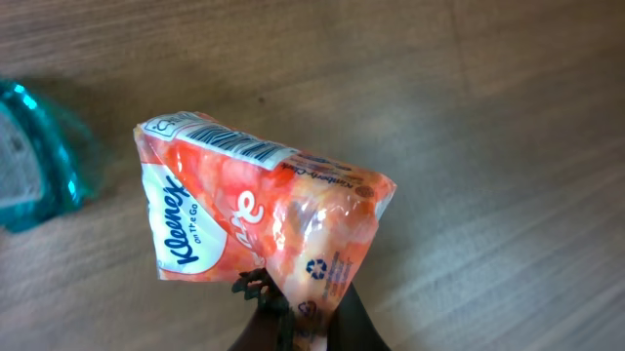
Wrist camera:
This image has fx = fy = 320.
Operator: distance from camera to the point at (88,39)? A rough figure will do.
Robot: 17 cm
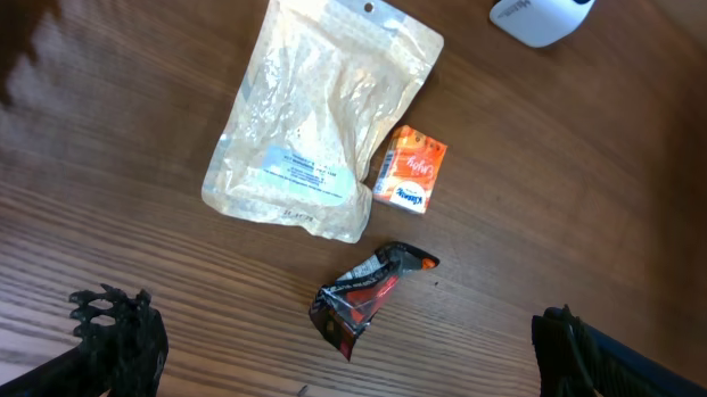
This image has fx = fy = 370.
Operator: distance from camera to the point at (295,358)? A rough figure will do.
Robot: 35 cm
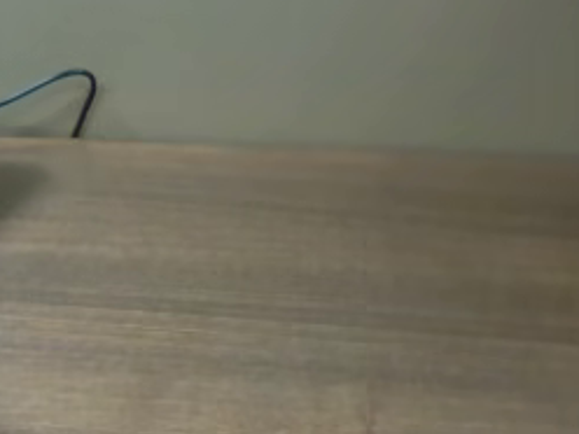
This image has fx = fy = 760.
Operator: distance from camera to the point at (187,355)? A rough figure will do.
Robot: 39 cm
